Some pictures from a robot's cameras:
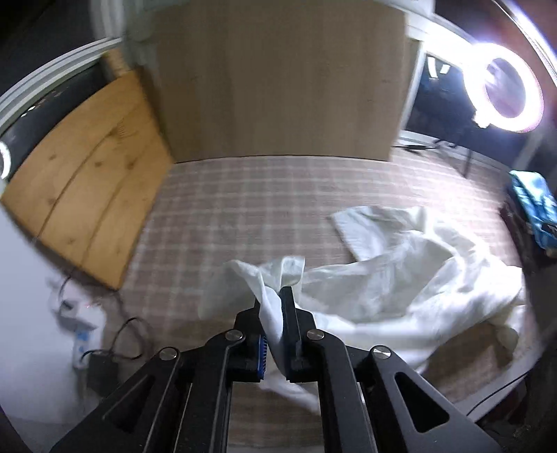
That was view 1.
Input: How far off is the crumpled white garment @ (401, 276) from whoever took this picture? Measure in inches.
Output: 11.5 inches
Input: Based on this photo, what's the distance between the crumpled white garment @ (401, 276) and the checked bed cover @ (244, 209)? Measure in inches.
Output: 11.9 inches
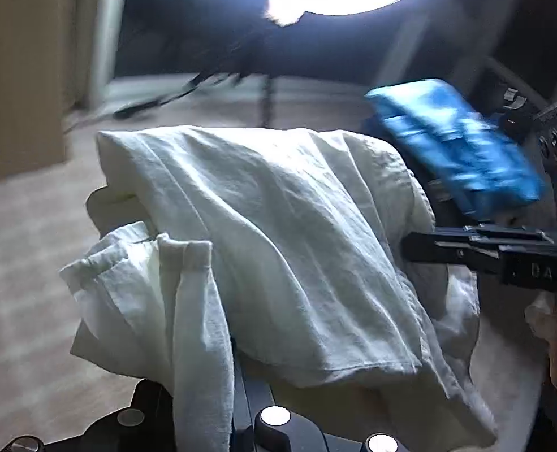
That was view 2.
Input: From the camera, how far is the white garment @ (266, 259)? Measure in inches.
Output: 4.3 inches
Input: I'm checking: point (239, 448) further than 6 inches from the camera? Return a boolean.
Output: false
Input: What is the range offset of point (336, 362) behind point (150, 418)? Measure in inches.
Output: 1.4 inches
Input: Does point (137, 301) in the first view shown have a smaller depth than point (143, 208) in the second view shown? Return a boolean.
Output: false
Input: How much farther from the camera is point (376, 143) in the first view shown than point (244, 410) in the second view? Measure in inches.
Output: 15.2 inches
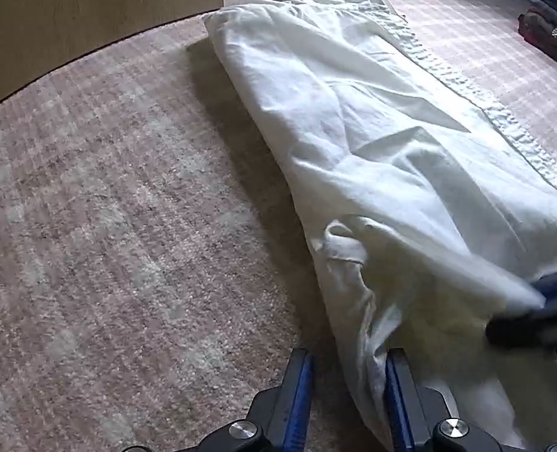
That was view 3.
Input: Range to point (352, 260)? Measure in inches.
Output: 4.8 inches
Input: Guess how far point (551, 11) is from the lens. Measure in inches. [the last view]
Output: 12.7 inches
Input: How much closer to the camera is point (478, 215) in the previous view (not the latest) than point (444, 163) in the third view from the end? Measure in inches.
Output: 4.6 inches
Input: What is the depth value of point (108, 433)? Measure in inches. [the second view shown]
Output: 2.4 inches
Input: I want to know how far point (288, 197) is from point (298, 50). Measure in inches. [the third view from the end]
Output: 12.4 inches
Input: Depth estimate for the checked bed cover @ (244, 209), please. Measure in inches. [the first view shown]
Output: 16.1 inches
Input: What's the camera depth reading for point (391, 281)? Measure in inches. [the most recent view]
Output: 4.8 inches
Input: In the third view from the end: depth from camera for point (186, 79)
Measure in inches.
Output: 13.9 inches
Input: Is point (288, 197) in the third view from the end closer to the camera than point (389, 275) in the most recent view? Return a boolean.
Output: false
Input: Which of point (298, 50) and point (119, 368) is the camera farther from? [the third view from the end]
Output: point (298, 50)
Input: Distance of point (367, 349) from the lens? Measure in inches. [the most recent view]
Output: 4.4 inches
